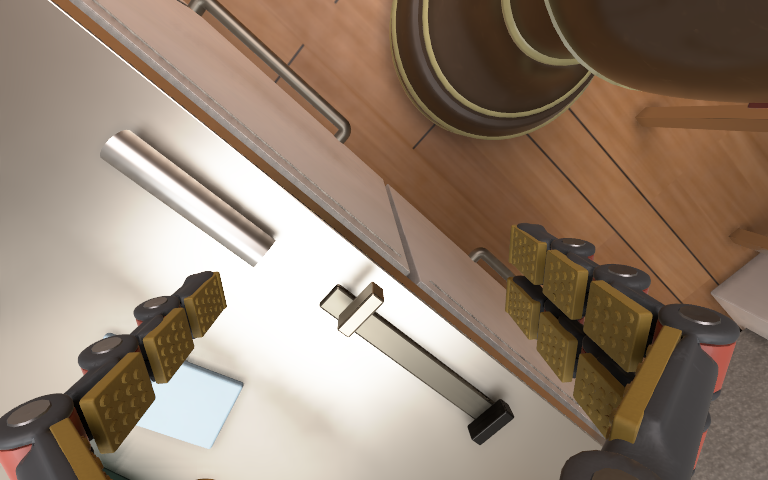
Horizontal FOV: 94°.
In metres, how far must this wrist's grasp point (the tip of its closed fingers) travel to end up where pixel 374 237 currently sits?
0.224

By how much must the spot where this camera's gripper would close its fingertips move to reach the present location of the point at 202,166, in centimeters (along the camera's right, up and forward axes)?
(-13.5, 7.6, 11.4)

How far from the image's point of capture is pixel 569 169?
3.657 ft

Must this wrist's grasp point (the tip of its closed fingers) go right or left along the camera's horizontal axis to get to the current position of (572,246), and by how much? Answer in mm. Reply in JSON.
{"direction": "right", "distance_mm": 77}

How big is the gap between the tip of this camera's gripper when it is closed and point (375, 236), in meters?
0.231

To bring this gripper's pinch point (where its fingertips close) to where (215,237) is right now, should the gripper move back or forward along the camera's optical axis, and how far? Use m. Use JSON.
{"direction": "forward", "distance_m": 0.107}

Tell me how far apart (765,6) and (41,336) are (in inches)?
22.48

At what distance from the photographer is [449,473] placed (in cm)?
40.8

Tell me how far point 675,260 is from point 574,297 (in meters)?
1.471

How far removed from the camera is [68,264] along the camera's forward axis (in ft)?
0.992

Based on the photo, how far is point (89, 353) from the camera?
106mm

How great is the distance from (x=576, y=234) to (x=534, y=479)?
94.7cm

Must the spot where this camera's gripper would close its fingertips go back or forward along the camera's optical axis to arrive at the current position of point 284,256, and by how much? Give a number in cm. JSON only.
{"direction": "forward", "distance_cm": 14.2}

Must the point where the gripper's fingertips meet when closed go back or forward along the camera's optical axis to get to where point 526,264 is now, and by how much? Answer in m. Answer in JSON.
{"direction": "back", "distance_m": 0.019}

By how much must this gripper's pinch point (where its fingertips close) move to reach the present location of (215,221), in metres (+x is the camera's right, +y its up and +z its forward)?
(-0.119, 0.032, 0.101)

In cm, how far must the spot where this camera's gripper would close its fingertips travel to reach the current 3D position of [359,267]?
15.0

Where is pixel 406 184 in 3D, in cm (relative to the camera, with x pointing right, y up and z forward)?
(6.9, 17.1, 110.3)

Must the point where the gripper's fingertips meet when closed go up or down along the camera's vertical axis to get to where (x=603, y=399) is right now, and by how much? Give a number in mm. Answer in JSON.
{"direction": "down", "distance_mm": 29}

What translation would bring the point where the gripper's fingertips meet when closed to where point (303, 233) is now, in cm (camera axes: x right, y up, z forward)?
(-6.1, 2.3, 13.6)

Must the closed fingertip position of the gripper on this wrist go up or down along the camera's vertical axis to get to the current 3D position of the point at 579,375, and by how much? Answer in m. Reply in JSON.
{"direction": "down", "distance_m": 0.026}
